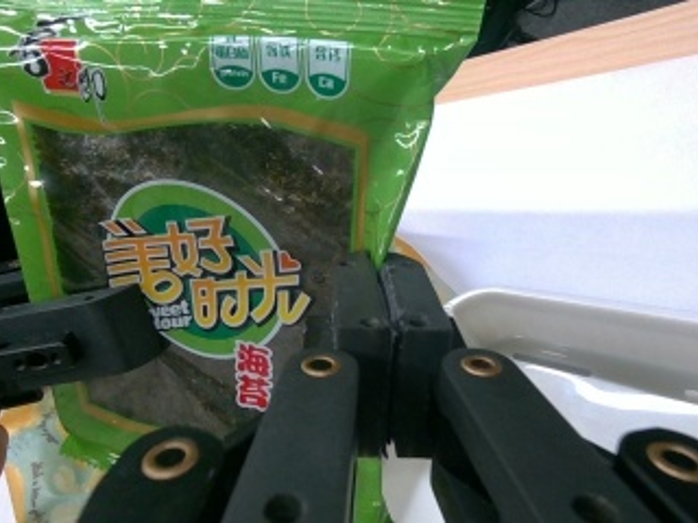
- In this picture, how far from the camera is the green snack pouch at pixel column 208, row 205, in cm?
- around 11.6 cm
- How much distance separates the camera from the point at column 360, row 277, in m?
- around 0.096 m
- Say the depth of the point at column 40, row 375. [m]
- around 0.121 m
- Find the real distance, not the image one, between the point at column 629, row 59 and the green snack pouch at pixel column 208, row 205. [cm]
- around 33.8 cm
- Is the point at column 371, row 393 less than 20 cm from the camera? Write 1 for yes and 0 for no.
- 1
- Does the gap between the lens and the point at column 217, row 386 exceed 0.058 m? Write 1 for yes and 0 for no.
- 1
